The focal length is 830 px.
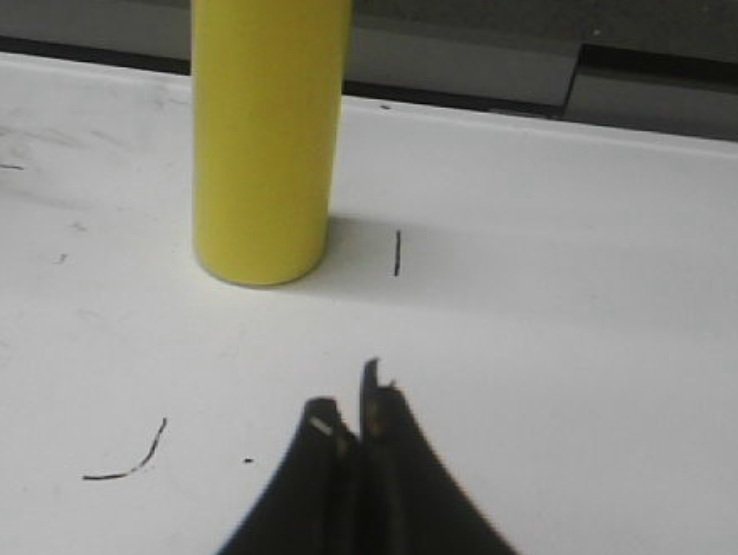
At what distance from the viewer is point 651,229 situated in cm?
45.0

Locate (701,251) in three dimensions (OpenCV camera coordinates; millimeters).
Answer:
(173, -14, 439)

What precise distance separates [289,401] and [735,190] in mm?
313

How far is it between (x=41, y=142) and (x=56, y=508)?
243 millimetres

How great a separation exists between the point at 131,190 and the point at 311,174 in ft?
0.426

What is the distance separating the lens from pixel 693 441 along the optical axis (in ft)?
1.086

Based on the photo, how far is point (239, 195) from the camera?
33.6 centimetres

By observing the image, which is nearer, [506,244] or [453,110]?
[506,244]

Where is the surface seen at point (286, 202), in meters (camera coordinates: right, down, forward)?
(-0.034, -0.031, 0.341)

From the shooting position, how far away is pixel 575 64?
0.520 m

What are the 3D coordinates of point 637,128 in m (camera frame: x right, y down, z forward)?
(0.176, -0.098, 0.545)

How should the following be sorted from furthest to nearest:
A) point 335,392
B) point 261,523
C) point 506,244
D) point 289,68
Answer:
point 506,244 → point 335,392 → point 289,68 → point 261,523

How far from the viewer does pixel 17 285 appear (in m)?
0.357

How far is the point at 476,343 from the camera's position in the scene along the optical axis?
36.2 cm

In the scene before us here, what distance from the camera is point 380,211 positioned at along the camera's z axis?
1.431 ft

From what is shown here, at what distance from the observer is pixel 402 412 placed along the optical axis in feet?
0.353

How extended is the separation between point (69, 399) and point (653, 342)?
0.248 metres

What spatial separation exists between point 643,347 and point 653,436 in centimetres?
5.3

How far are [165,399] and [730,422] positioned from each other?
0.223 meters

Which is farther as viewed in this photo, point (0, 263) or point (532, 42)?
point (532, 42)

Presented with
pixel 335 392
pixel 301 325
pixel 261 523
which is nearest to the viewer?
pixel 261 523

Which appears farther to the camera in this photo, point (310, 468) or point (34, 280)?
point (34, 280)

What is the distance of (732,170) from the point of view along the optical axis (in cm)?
51.1
